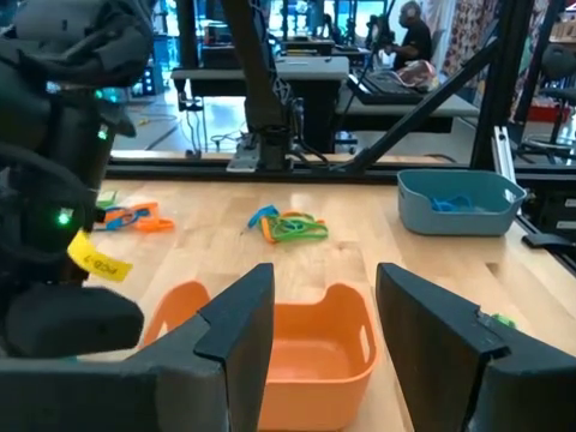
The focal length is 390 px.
depth of the point at (268, 255): 18.4in
depth gap the point at (533, 78) vs the point at (372, 100): 94.4in
the point at (252, 388) or the point at (426, 70) nearer camera: the point at (252, 388)
